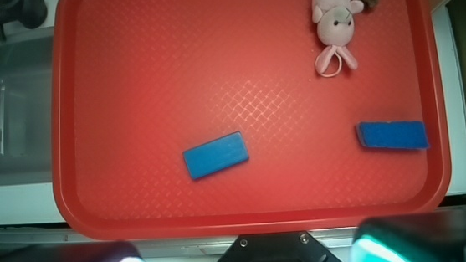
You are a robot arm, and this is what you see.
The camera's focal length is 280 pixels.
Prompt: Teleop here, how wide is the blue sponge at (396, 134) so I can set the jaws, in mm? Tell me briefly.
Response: The breadth of the blue sponge at (396, 134) is about 29 mm.

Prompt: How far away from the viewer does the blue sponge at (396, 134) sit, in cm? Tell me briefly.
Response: The range from the camera to the blue sponge at (396, 134) is 29.9 cm.

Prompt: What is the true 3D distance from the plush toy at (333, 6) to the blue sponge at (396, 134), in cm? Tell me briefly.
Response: The plush toy at (333, 6) and the blue sponge at (396, 134) are 15.8 cm apart.

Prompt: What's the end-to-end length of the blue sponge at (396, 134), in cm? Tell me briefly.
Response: Along its longest axis, the blue sponge at (396, 134) measures 7.7 cm.

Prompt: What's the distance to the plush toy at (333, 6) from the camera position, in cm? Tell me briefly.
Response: The depth of the plush toy at (333, 6) is 29.7 cm.

